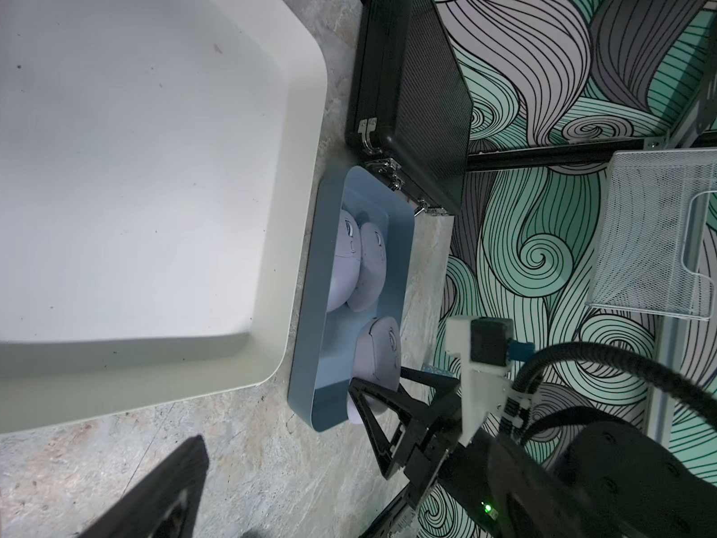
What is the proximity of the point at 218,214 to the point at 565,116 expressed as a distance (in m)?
0.670

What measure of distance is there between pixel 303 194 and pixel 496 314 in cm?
63.8

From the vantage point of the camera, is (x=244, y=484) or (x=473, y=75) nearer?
(x=244, y=484)

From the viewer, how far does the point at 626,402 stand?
61.4 centimetres

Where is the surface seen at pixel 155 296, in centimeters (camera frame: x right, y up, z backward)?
(-14.0, -1.8, -20.2)

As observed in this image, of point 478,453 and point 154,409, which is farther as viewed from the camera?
point 478,453

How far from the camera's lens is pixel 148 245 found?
19.5cm

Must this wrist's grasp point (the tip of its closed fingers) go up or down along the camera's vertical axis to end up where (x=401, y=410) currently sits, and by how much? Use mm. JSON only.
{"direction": "down", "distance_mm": 61}

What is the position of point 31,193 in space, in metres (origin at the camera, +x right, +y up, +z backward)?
(-0.168, 0.036, -0.148)

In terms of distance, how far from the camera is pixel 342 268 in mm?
326

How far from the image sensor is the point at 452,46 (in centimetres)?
45.6

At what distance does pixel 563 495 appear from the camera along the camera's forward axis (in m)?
0.069

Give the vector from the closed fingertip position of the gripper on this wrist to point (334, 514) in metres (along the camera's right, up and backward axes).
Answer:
(-0.032, -0.281, -0.336)

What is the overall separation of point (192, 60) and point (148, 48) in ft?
0.090

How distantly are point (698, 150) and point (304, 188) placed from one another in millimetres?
684

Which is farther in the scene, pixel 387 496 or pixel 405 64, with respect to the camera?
pixel 387 496

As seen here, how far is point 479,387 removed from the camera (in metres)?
0.231

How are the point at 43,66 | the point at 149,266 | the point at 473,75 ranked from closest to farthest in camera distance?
the point at 43,66
the point at 149,266
the point at 473,75

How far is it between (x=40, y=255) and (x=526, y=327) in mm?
801

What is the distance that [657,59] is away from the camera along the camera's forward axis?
17.84 inches

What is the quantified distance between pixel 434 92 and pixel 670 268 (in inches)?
20.81

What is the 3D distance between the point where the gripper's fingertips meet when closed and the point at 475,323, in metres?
0.167

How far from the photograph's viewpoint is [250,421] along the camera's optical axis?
0.932 ft

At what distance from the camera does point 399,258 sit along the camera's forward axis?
0.469 meters

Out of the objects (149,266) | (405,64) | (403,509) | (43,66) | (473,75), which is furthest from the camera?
(403,509)

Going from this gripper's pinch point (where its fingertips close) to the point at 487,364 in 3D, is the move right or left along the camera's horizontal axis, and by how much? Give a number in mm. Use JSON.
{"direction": "right", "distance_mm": 100}

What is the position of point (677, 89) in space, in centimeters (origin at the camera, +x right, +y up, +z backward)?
(50.0, 26.3, -49.7)
